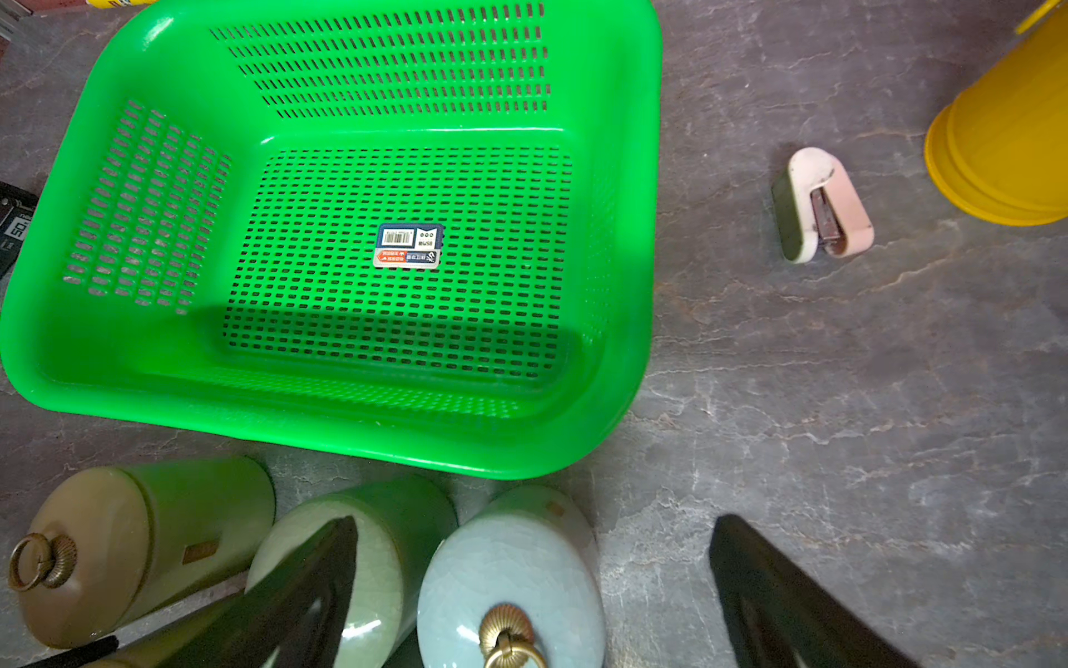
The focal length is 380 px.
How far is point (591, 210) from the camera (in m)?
0.258
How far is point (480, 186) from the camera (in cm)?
29.9
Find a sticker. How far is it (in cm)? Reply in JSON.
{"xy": [409, 244], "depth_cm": 29.7}
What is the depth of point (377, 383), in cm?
27.2
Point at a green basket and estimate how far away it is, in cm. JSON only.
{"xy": [272, 126], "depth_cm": 33.4}
